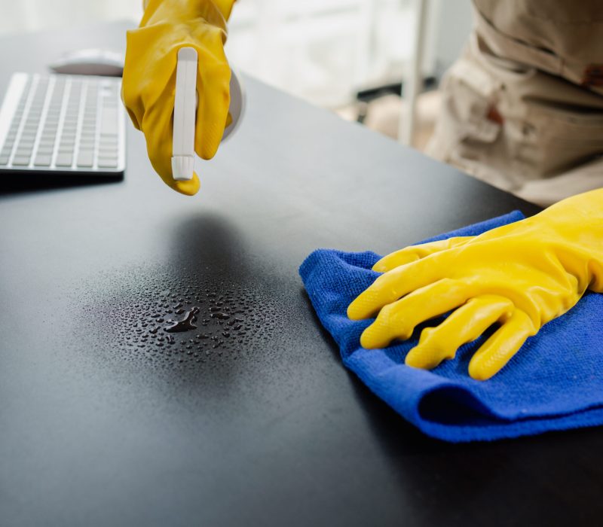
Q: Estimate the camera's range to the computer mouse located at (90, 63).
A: 1.27 m
